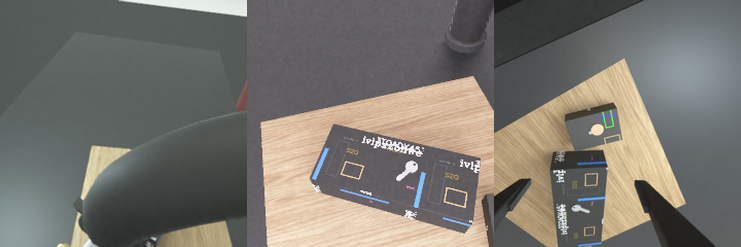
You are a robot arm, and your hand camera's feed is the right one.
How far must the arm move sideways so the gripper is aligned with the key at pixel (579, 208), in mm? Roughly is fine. I need to move sideways to line up with the key at pixel (579, 208), and the move is 28 mm left.
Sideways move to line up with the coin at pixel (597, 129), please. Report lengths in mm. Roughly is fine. Taken left-right from the claw, the coin at pixel (597, 129) is located 8 mm right.
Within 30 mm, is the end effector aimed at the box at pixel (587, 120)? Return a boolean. true
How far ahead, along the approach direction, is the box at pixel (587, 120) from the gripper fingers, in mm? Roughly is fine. The fingertips would come level with the box at pixel (587, 120) after a forward move of 175 mm.
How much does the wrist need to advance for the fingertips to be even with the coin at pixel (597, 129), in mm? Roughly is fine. The fingertips would come level with the coin at pixel (597, 129) after a forward move of 180 mm.
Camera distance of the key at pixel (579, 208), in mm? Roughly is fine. In this image, the depth of the key at pixel (579, 208) is roughly 335 mm.
